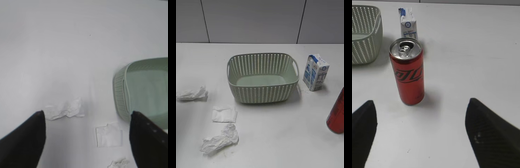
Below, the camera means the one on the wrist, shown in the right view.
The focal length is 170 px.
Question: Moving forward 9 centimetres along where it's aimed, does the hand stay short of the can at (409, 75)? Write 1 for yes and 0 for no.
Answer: 1

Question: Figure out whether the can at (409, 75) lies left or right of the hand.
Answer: left

